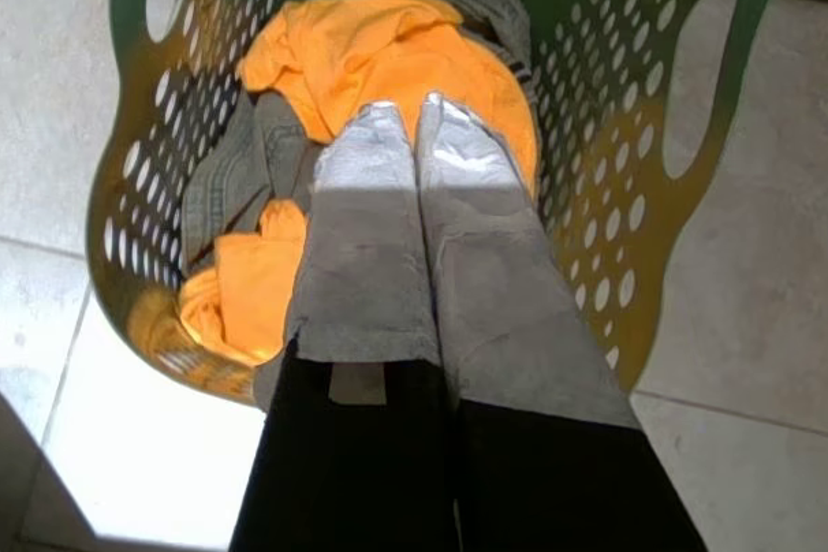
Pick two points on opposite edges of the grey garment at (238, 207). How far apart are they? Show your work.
True size ≈ 13.2 cm
Endpoints: (199, 271), (296, 116)
Apparent size = √((296 − 199)² + (271 − 116)²) = 183 px
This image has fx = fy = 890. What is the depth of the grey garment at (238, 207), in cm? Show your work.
Depth = focal length × true size / apparent size = 890 × 13.2 / 183 = 64.2 cm
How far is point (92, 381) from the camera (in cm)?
68.7
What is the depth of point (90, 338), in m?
0.70
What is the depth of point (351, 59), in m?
0.64
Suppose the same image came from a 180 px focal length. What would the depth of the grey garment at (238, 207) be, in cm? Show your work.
Depth = focal length × true size / apparent size = 180 × 13.2 / 183 = 13.0 cm
